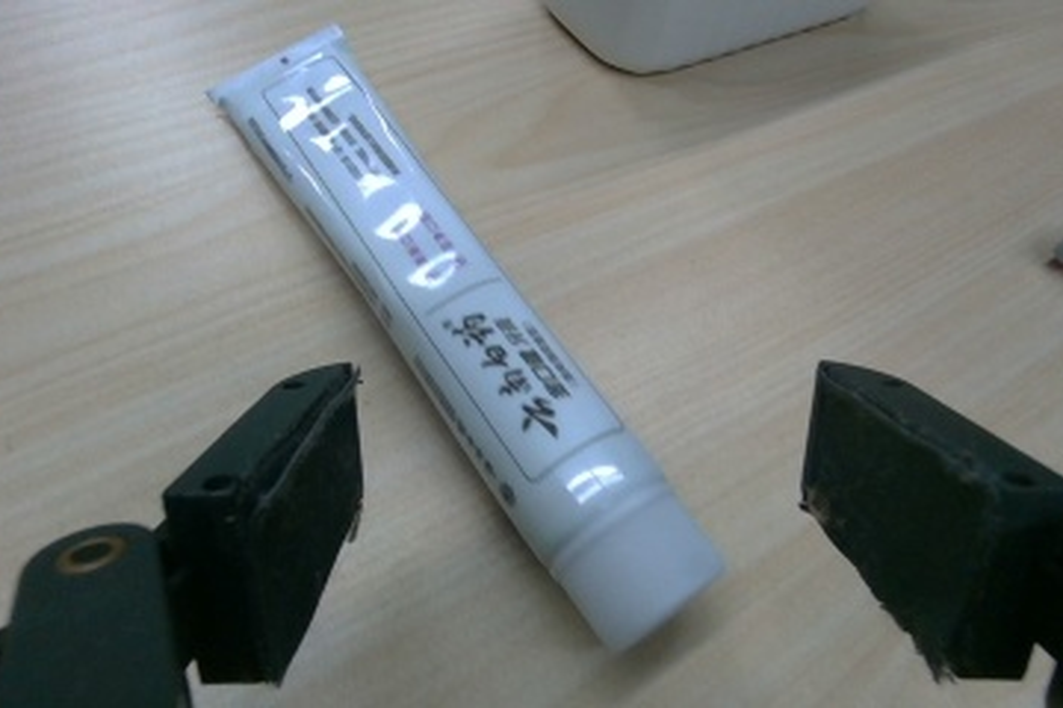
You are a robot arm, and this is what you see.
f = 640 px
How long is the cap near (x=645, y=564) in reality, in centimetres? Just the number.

3

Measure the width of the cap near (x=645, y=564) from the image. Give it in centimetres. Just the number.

2

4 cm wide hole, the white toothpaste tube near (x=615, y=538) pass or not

yes

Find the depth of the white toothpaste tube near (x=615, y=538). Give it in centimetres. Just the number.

11

